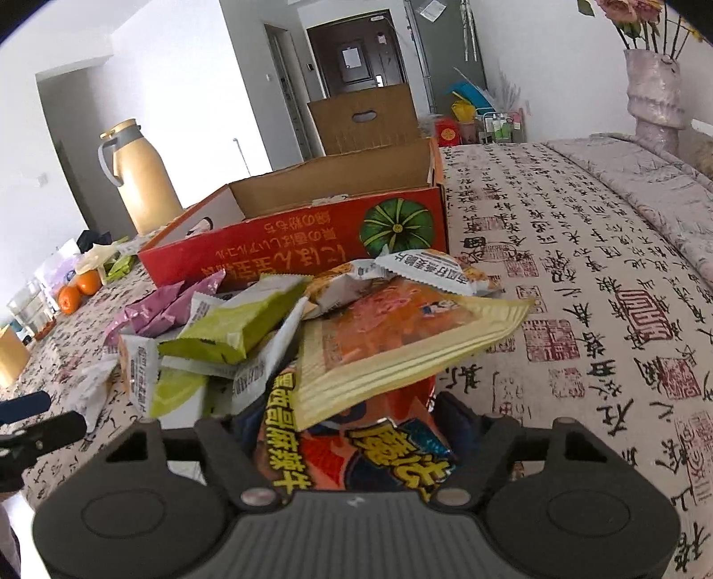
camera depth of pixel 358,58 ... 137 in
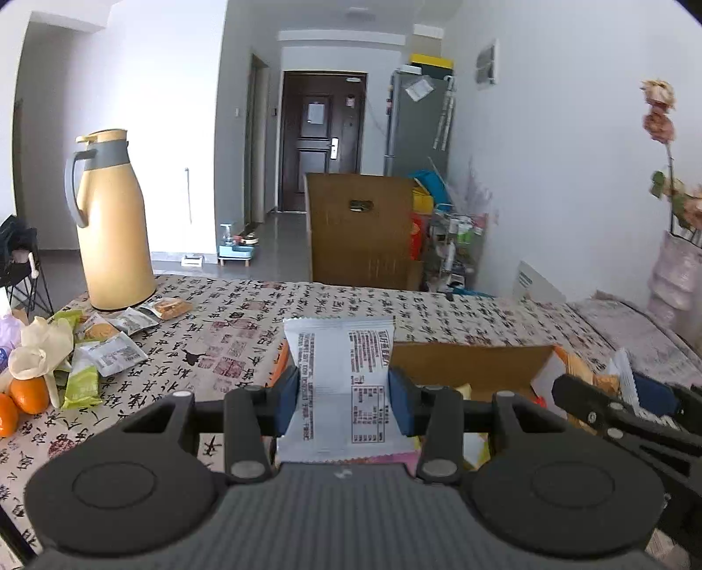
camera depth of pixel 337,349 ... 5 in
